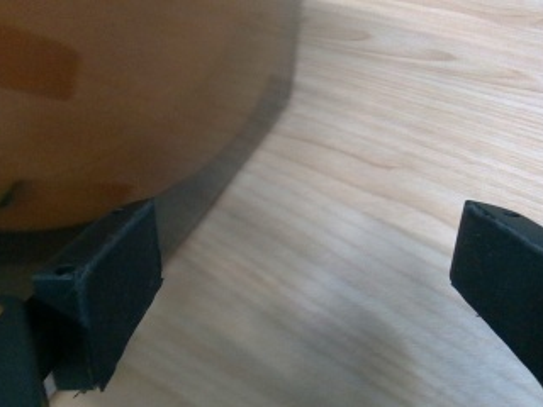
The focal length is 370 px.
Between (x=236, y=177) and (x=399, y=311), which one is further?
(x=236, y=177)

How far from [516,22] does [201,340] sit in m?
0.25

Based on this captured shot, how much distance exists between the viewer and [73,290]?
62 mm

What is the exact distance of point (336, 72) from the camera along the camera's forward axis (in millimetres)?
202

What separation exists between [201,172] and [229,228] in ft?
0.11

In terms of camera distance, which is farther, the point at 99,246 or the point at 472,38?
the point at 472,38

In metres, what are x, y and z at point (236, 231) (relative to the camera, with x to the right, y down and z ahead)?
(-0.013, 0.011, 0.144)

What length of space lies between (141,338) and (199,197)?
5.9 cm

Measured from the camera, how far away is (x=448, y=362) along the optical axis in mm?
113

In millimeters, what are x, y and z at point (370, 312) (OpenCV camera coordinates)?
(33, 36, 123)

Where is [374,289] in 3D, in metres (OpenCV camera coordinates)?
(0.036, 0.030, 0.128)

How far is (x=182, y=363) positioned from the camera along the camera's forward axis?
4.56 inches

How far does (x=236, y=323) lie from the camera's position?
0.12m

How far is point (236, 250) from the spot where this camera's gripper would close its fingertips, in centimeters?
3.6

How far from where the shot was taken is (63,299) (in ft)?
0.20

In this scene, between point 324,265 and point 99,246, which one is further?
point 324,265

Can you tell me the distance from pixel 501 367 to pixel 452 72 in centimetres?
15.1

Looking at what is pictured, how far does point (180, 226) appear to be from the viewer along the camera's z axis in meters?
0.15

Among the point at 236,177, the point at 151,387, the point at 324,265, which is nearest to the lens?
the point at 151,387

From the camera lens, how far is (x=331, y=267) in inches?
5.24

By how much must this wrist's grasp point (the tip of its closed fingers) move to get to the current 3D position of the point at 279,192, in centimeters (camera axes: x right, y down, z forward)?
(-0.5, -1.1, 4.2)

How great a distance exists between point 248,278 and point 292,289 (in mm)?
16

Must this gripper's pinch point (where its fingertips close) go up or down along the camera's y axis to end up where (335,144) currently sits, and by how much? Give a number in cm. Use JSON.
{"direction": "up", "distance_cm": 3.3}

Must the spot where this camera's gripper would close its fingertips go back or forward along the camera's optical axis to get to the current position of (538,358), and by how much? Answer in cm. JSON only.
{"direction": "back", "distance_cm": 4.2}

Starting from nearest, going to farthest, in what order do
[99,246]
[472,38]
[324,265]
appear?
[99,246] → [324,265] → [472,38]

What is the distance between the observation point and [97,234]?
0.08 metres

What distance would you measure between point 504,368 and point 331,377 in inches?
2.06
